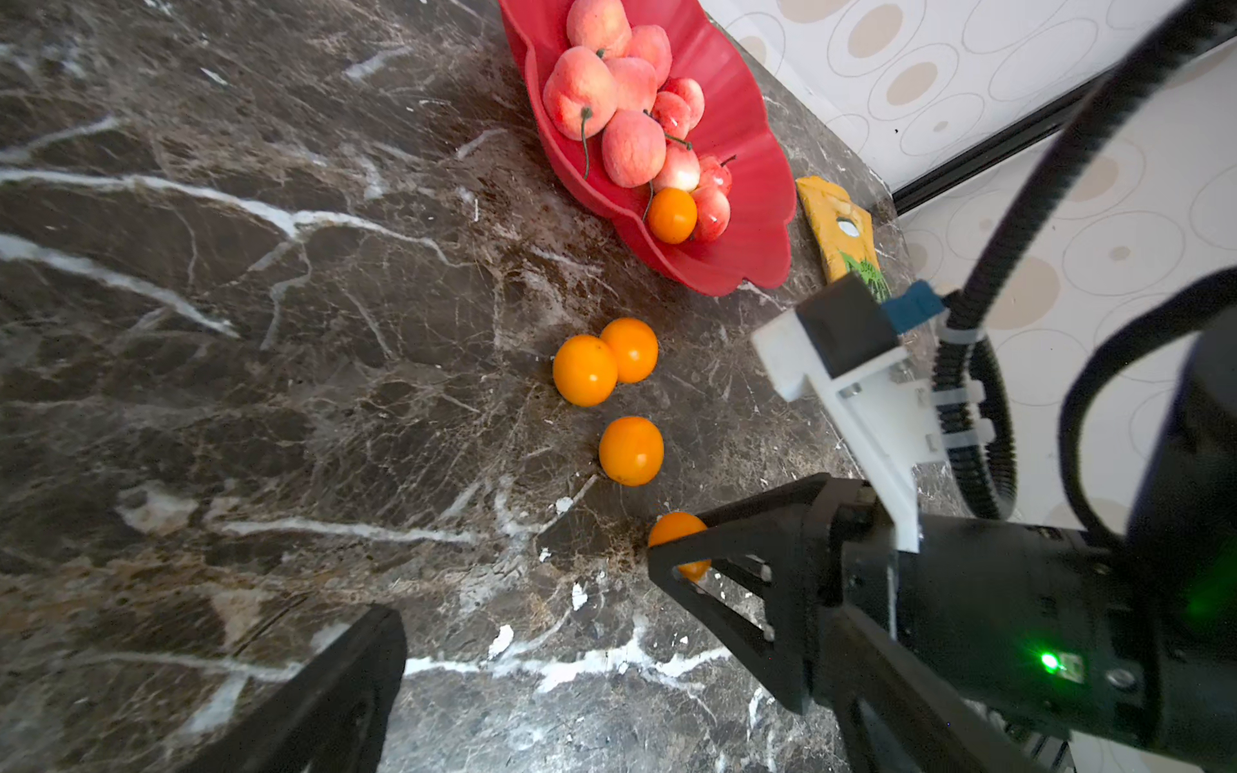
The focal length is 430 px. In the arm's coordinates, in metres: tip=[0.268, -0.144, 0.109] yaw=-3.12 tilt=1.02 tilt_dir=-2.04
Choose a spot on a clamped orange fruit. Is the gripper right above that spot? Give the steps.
Clamped orange fruit: at (674, 524)
Where the gripper would land: (455, 605)
Offset right in the picture ~ 0.094 m
Offset up in the picture ~ 0.031 m
Picture right, in the arm's axes = (cos(yaw), sin(yaw)) = (cos(-3.12), sin(-3.12)) = (-1.000, -0.022)
Picture up, in the arm's axes = (-sin(yaw), cos(yaw)) = (0.022, -1.000)
Move = offset right * picture right + offset up * picture up = 0.094 * (-1.000, -0.022) + 0.031 * (0.022, -1.000) = (-0.093, -0.033) m
New position = tip + move = (0.268, -0.144) + (-0.093, -0.033) = (0.175, -0.177) m
Length of the move = sqrt((-0.093)**2 + (-0.033)**2) = 0.099 m
Lined up (within 0.02 m)? 0.099 >= 0.02, so no
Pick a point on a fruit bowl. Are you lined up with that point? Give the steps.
Fruit bowl: at (737, 254)
Where the gripper would land: (455, 605)
Offset right in the picture ~ 0.167 m
Offset up in the picture ~ 0.211 m
Picture right, in the arm's axes = (cos(yaw), sin(yaw)) = (cos(-3.12), sin(-3.12)) = (-1.000, -0.022)
Picture up, in the arm's axes = (-sin(yaw), cos(yaw)) = (0.022, -1.000)
Move = offset right * picture right + offset up * picture up = 0.167 * (-1.000, -0.022) + 0.211 * (0.022, -1.000) = (-0.162, -0.215) m
New position = tip + move = (0.268, -0.144) + (-0.162, -0.215) = (0.106, -0.359) m
Length of the move = sqrt((-0.162)**2 + (-0.215)**2) = 0.269 m
Lined up (within 0.02 m)? 0.269 >= 0.02, so no
